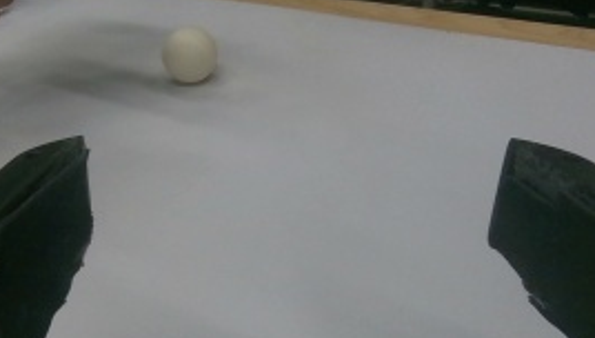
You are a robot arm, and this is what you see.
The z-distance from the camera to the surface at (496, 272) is 21.2 cm.
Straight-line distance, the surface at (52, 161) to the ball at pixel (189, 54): 25.1 cm.
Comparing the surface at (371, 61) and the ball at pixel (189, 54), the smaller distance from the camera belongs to the ball at pixel (189, 54).
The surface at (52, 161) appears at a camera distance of 8.0 cm.
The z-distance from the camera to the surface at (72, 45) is 39.3 cm.
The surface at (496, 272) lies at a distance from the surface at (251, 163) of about 12.8 cm.
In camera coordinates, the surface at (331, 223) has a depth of 23.3 cm.
